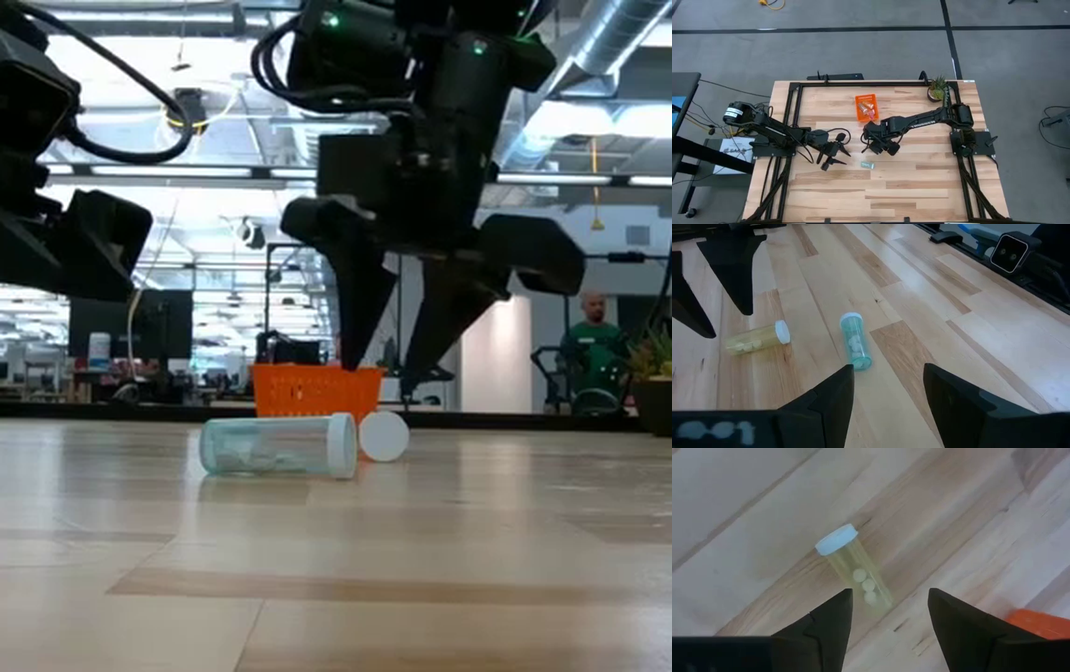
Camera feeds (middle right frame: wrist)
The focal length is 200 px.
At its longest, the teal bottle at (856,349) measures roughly 6.5 centimeters.
